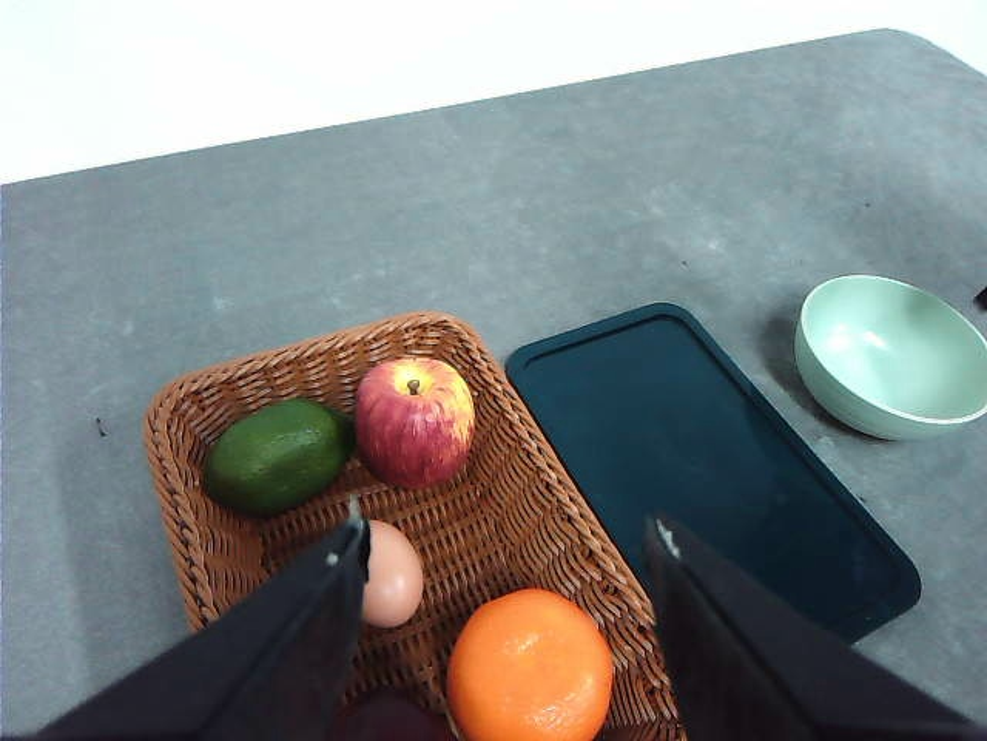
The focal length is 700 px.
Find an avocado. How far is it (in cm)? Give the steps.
Pixel: (275, 454)
Edge pixels: (255, 413), (304, 502)
Size in pixels = √((304 - 255)² + (502 - 413)²) = 102 px
True size ≈ 5.7 cm
Distance = focal length · true size / size in pixels = 700 · 5.7 / 102 = 39.1 cm
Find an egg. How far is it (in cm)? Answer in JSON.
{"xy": [390, 570], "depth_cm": 36.0}
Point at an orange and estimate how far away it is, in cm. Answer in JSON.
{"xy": [531, 664], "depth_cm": 31.6}
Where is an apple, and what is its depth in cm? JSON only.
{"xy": [414, 422], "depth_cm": 38.5}
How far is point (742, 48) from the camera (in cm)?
91.4
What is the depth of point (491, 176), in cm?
67.7
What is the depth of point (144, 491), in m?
0.429
